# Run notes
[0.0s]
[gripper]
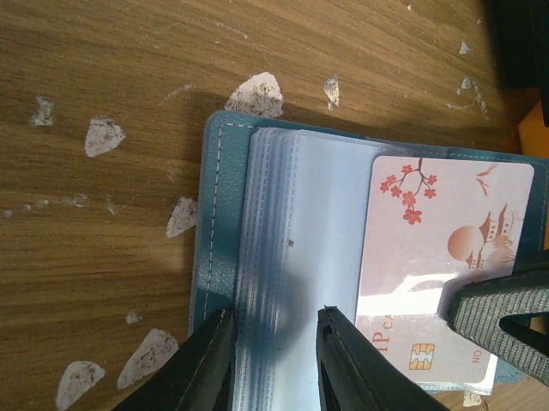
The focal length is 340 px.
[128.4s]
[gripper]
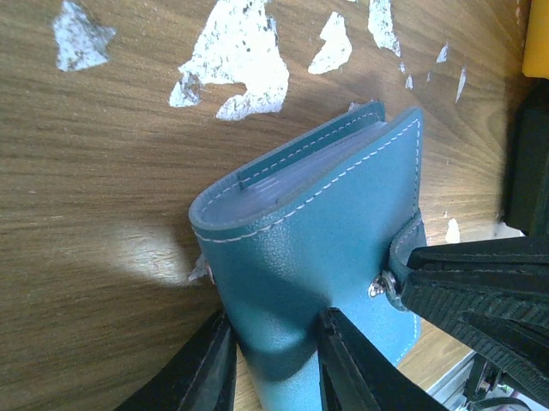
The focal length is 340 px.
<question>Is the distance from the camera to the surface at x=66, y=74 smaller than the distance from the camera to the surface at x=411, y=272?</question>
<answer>yes</answer>
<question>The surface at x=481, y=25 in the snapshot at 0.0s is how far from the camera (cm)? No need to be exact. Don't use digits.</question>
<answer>fifteen centimetres</answer>
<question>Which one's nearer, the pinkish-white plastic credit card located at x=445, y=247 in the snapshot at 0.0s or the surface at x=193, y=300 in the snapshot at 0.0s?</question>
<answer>the surface at x=193, y=300 in the snapshot at 0.0s</answer>
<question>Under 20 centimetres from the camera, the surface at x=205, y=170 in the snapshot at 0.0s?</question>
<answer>yes</answer>
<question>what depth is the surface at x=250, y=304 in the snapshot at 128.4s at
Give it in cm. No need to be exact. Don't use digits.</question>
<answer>seven centimetres</answer>
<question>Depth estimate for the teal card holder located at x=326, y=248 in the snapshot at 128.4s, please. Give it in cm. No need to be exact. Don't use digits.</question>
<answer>eight centimetres</answer>
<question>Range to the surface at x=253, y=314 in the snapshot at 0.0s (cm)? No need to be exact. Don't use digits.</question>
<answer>nine centimetres</answer>
